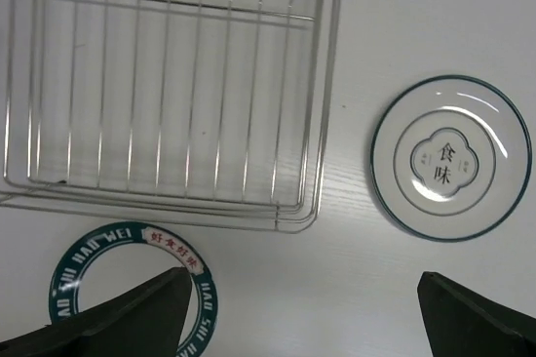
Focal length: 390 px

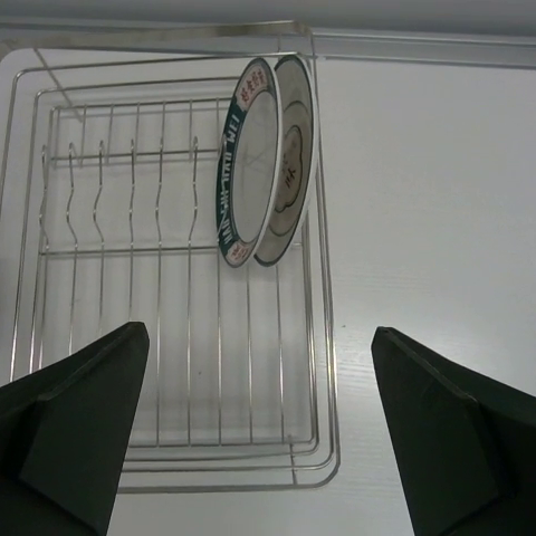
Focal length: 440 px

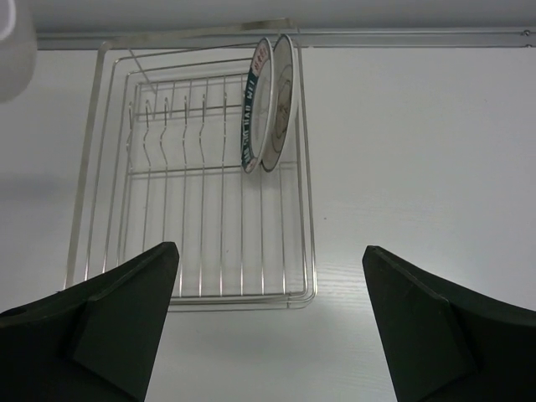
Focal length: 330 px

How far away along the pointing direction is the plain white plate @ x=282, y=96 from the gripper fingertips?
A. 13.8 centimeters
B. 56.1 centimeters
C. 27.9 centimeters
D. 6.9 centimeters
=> C. 27.9 centimeters
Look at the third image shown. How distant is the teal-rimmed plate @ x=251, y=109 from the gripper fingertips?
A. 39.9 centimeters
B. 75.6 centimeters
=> A. 39.9 centimeters
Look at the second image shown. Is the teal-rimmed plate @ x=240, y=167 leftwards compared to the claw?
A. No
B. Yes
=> B. Yes
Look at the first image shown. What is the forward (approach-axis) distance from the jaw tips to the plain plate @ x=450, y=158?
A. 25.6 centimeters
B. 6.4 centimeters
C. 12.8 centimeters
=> A. 25.6 centimeters
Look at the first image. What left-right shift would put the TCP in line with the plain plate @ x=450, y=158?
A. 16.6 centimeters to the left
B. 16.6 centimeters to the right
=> B. 16.6 centimeters to the right
